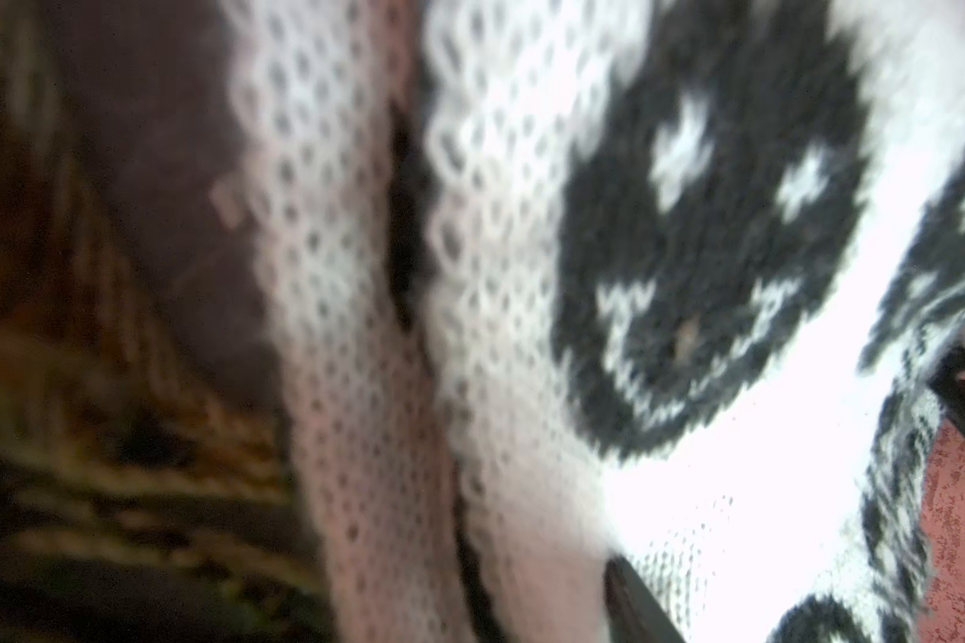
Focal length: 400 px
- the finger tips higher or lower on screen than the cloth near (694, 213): lower
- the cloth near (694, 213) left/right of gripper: right
